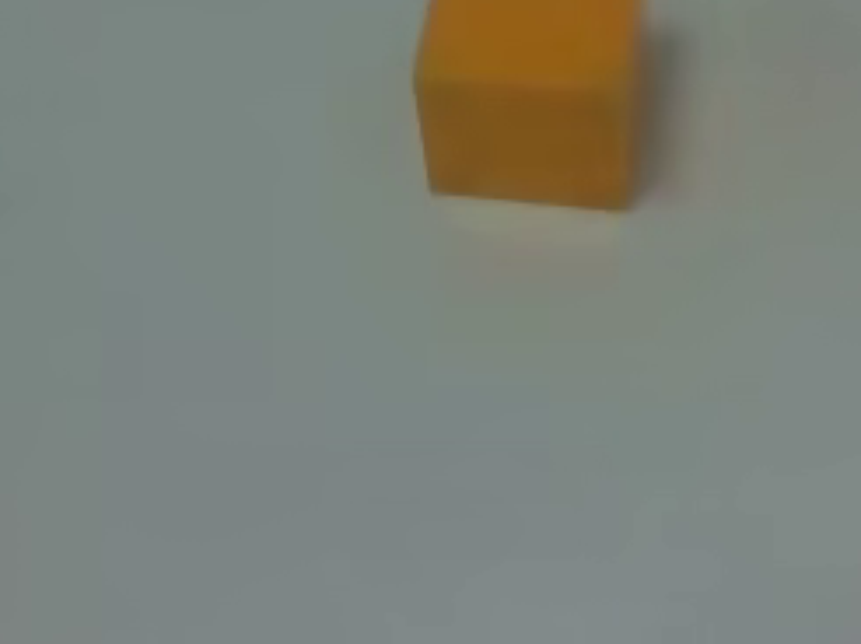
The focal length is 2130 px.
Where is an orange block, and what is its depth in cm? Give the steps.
Location: (530, 50)
Edges: (419, 58), (639, 71)
Size in the image = √((639 - 419)² + (71 - 58)²) = 220 px
Real size ≈ 4.1 cm
Distance from the camera = focal length · real size / size in the image = 2130 · 4.1 / 220 = 39.7 cm
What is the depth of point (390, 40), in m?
0.453
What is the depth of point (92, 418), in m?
0.402
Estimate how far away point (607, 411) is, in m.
0.393
